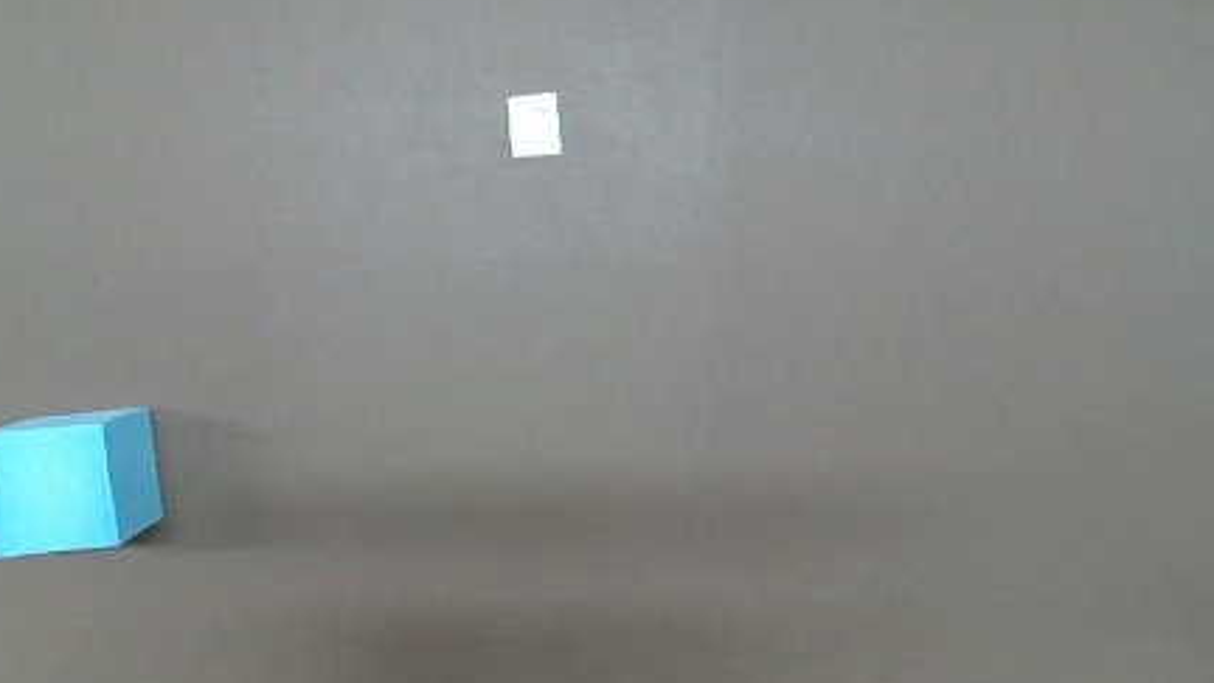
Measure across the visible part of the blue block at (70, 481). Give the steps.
Real size ≈ 6.1 cm
Edges: (62, 417), (79, 548)
Apparent size = √((79 - 62)² + (548 - 417)²) = 132 px
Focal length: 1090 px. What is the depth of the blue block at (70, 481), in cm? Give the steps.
Distance from the camera = focal length · real size / apparent size = 1090 · 6.1 / 132 = 50.4 cm
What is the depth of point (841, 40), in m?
0.521
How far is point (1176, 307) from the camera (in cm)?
52.9
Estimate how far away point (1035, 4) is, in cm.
51.5
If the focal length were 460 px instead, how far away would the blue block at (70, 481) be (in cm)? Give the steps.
Distance from the camera = focal length · real size / apparent size = 460 · 6.1 / 132 = 21.3 cm
